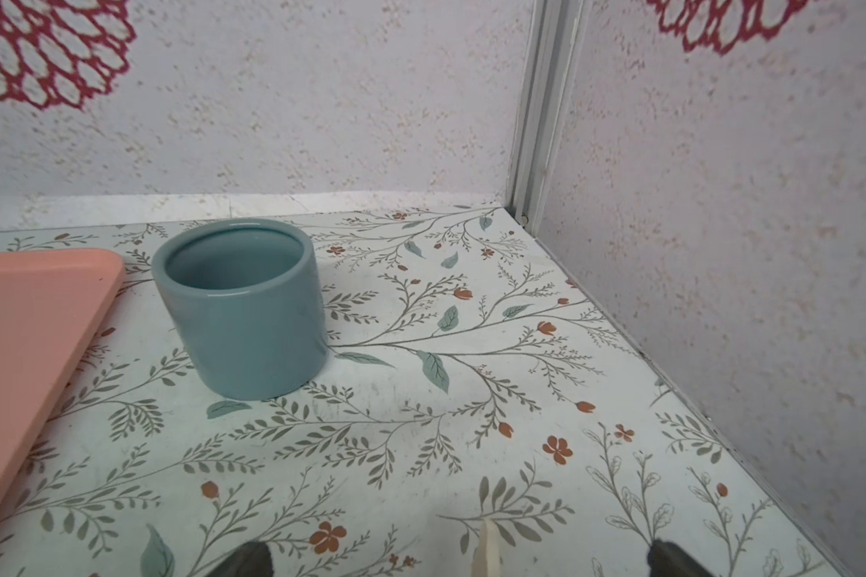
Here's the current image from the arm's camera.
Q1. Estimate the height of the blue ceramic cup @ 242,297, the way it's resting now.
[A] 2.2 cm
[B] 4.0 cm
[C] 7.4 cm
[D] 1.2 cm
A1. C

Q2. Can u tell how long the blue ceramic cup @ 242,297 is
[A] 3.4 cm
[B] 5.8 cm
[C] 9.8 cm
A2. C

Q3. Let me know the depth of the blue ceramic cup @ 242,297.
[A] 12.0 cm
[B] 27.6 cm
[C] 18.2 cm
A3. C

